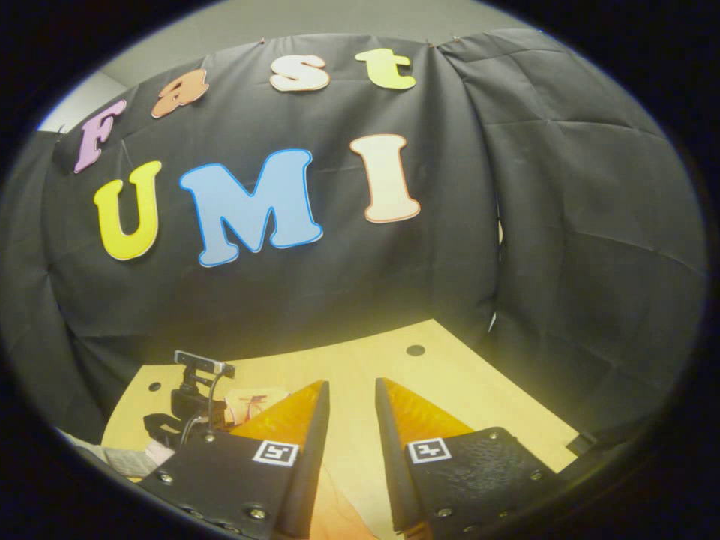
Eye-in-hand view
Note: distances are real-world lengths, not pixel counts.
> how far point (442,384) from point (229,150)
I get 0.910 m.
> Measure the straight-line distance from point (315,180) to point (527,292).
Estimated: 0.751 m.
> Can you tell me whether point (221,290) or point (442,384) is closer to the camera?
I'd say point (442,384).
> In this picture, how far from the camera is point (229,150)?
Roughly 0.536 m from the viewpoint.
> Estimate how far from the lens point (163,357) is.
0.576 m.
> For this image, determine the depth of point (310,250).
Looks like 0.663 m.
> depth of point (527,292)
0.625 m.
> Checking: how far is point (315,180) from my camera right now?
Depth: 0.626 m.
